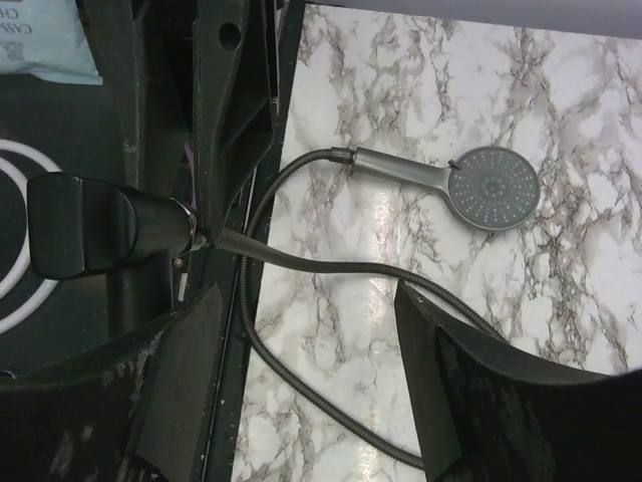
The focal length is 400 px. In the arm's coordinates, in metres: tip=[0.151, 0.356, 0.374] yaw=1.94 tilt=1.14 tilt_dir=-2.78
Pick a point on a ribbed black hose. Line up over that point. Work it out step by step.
Ribbed black hose: at (237, 243)
Where the gripper would land: (310, 335)
Error right in the picture: about -0.037 m
Error up in the picture: about 0.034 m
Picture right, in the arm's axes = (cos(yaw), sin(yaw)) = (cos(1.94), sin(1.94)) = (-0.361, 0.933)
Picture up, in the arm's axes = (-sin(yaw), cos(yaw)) = (-0.933, -0.361)
Move = error right * picture right + error up * picture up = -0.037 * (-0.361, 0.933) + 0.034 * (-0.933, -0.361) = (-0.018, -0.047) m
Goal = tip + move = (0.151, 0.356) + (-0.018, -0.047) = (0.133, 0.309) m
Distance to move = sqrt((-0.018)^2 + (-0.047)^2) = 0.050 m
Lined up already (within 0.02 m)? 0.050 >= 0.02, so no
